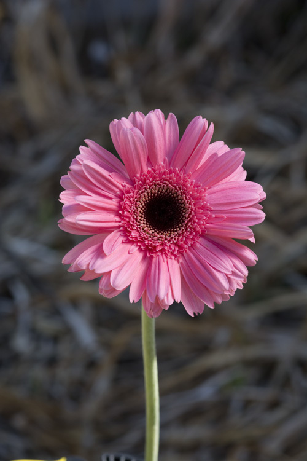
**Question:** Please report the distance between the lens and the pink petal located at 233,195.
**Answer:** 308 millimeters

**Question:** What's the distance to the inner ring of florets from the camera position?
**Answer:** 332 millimeters

**Question:** how far apart the pink gerbera daisy located at 162,214 and the pink petal located at 233,195
**Answer:** 41 millimeters

**Question:** What's the as-the-crow-flies distance from the spot at 138,119 to the inner ring of florets located at 164,211?
**Answer:** 46 millimeters

**Question:** Estimate the true distance between the spot at 147,161 and the spot at 186,152.
**Answer:** 20 millimeters

